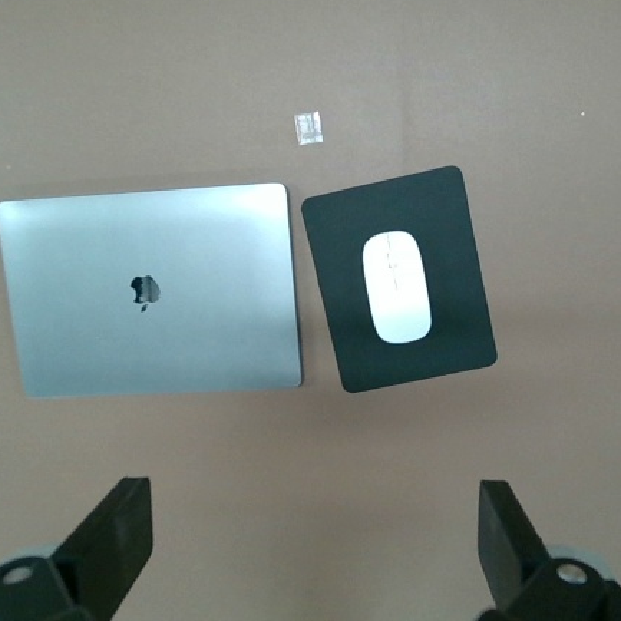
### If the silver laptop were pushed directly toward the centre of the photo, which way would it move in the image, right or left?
Right

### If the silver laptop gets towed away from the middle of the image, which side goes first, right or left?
Left

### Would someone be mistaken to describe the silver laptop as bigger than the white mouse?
No

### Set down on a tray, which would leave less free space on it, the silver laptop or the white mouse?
The silver laptop

